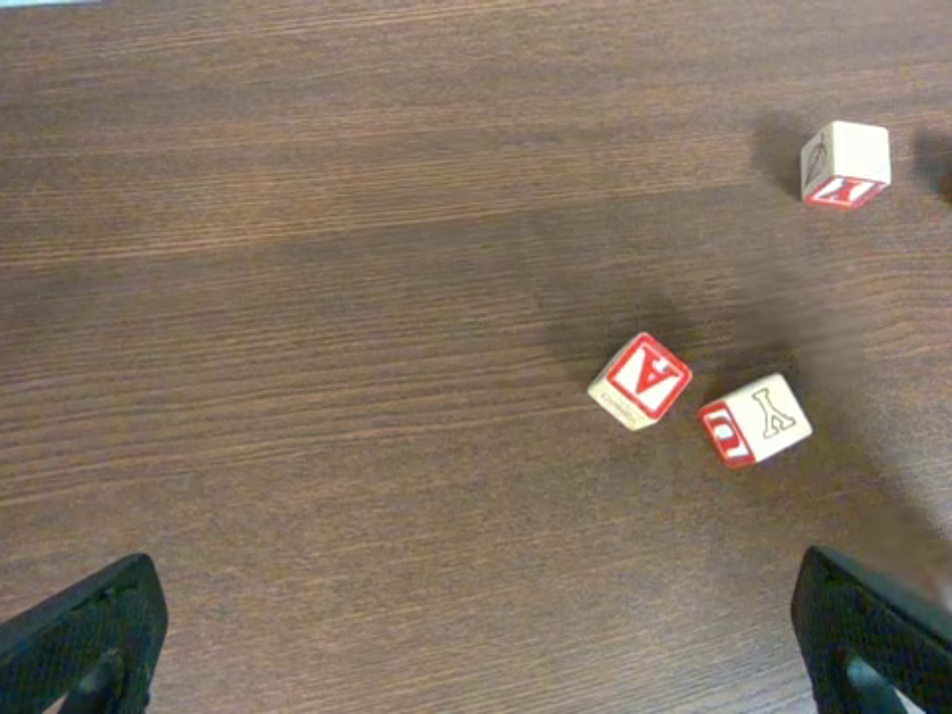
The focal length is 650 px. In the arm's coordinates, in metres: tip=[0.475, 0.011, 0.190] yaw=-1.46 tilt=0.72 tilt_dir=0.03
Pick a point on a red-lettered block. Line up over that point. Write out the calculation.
Red-lettered block: pixel (637, 385)
Where the gripper would land: (447, 550)
Error right in the picture ≈ 0.080 m
Error up in the picture ≈ 0.071 m
Picture right, in the arm's axes = (cos(yaw), sin(yaw)) = (cos(-1.46), sin(-1.46)) = (0.111, -0.994)
Picture up, in the arm's axes = (-sin(yaw), cos(yaw)) = (0.994, 0.111)
Move = error right × picture right + error up × picture up = 0.080 × (0.111, -0.994) + 0.071 × (0.994, 0.111) = (0.079, -0.072) m
Goal = tip + move = (0.475, 0.011) + (0.079, -0.072) = (0.554, -0.061) m
Distance to move = √(0.079² + (-0.072)²) = 0.107 m
Already lined up (within 0.02 m)? 0.107 ≥ 0.02, so no
